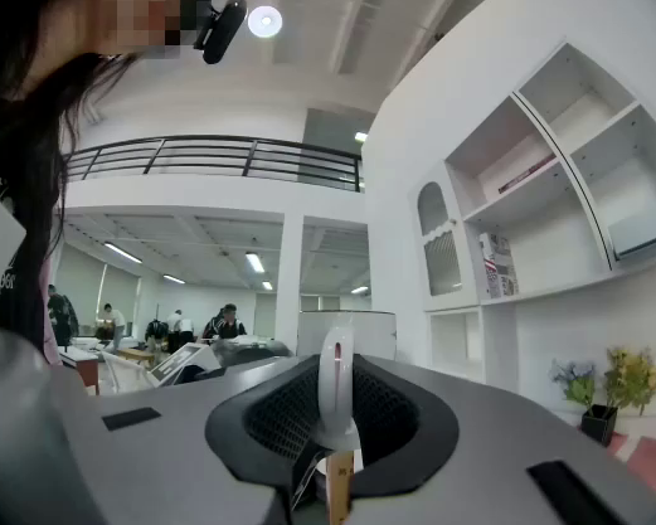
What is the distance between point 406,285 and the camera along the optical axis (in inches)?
54.42

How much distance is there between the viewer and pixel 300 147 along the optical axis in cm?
260.5

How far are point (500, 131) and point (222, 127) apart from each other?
3734mm

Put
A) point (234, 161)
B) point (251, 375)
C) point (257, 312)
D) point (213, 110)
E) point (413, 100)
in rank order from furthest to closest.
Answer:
1. point (257, 312)
2. point (213, 110)
3. point (234, 161)
4. point (413, 100)
5. point (251, 375)

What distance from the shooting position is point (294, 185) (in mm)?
2177

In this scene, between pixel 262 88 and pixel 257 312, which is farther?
pixel 257 312

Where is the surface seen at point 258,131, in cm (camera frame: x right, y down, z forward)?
(-120.3, -220.2, 275.3)

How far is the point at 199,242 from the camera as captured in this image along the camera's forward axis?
312.9 centimetres

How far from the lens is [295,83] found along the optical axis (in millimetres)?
2678

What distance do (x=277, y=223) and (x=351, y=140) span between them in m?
2.554

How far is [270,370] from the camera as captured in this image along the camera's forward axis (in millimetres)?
87

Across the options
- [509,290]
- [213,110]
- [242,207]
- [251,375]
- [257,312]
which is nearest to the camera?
[251,375]

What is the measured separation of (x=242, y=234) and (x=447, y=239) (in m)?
3.086

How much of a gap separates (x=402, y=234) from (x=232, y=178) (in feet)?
6.562

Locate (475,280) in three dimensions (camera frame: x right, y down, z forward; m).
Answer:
(0.514, 0.065, 0.554)

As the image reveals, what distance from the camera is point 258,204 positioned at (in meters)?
2.024

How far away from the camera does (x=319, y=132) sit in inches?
137.52

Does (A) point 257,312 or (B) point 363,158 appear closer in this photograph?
(B) point 363,158

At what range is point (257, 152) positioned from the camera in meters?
2.435

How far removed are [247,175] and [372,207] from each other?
166.8 cm

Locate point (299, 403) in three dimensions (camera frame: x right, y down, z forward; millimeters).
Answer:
(-16, 71, 84)

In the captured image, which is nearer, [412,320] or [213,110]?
[412,320]

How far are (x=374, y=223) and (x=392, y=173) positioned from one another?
1.932 ft
